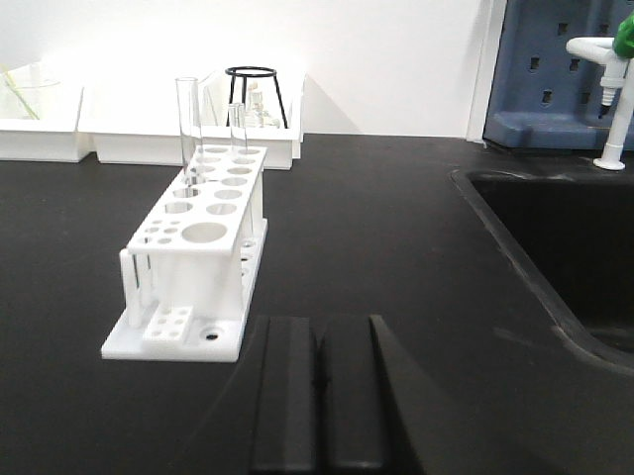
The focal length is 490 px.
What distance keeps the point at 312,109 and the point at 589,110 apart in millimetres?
502

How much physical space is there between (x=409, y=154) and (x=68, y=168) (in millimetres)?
530

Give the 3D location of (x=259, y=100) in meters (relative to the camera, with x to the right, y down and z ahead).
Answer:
(-0.091, -0.193, 0.782)

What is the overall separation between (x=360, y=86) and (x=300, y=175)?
272 mm

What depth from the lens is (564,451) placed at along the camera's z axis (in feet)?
1.00

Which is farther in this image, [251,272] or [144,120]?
[144,120]

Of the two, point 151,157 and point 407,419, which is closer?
point 407,419

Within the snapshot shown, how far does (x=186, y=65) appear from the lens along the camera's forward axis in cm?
88.6

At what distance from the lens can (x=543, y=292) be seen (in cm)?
46.2

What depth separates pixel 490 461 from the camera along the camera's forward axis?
64 mm

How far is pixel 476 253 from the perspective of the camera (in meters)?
0.53

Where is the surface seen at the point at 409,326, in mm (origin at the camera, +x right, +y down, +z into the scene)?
(78, 88, 411)

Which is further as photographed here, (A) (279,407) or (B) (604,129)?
(B) (604,129)

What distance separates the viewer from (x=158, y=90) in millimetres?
891

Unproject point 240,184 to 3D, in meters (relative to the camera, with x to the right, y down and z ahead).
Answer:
(-0.068, -0.033, 0.439)

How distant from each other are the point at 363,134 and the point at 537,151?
30.7 cm

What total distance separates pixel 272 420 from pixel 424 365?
312 mm

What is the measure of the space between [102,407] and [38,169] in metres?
0.50

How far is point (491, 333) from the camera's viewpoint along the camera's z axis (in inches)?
15.97

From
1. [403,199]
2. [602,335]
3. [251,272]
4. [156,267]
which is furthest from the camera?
[602,335]

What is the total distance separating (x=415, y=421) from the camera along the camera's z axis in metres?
0.07

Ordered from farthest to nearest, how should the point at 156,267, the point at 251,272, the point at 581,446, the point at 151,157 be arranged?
the point at 151,157, the point at 251,272, the point at 156,267, the point at 581,446

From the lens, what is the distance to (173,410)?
1.051 ft
